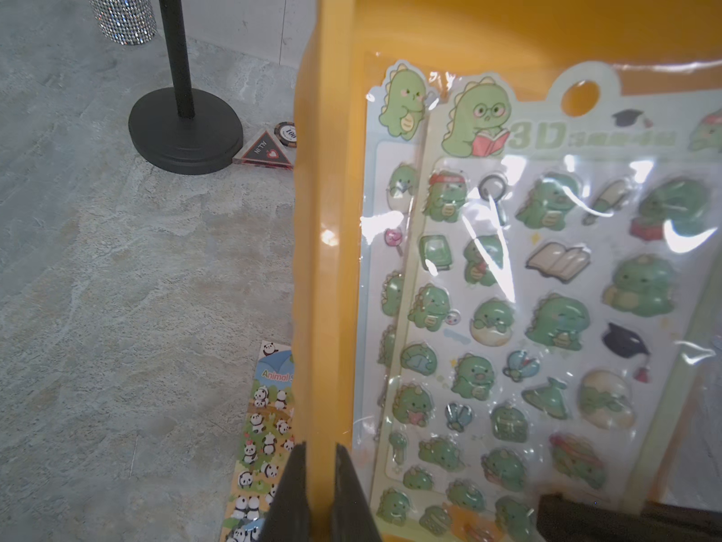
* **depth at the spot at (238, 34):** 15.5 inches
* **the spot at (224, 317) depth (from camera):** 8.9 inches
* **Distance (the spot at (181, 366), the spot at (510, 89)):** 9.4 inches
* **range to the spot at (35, 167):** 9.2 inches
